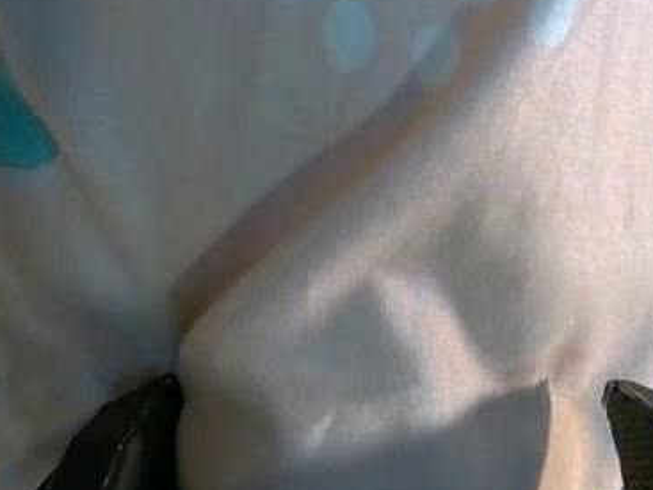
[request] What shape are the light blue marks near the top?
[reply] Round or oval
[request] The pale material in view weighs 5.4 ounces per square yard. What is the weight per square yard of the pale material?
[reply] It weighs 5.4 ounces per square yard.
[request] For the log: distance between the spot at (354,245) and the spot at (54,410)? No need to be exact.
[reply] About 0.05 meters apart.
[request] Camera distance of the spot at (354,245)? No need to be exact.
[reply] I'd estimate 0.09 meters.
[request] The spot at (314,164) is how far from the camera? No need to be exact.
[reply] About 0.09 meters from the camera.
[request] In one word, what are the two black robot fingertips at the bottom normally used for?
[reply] Gripping
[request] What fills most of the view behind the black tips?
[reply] Pale, wrinkled fabric fills most of the view.
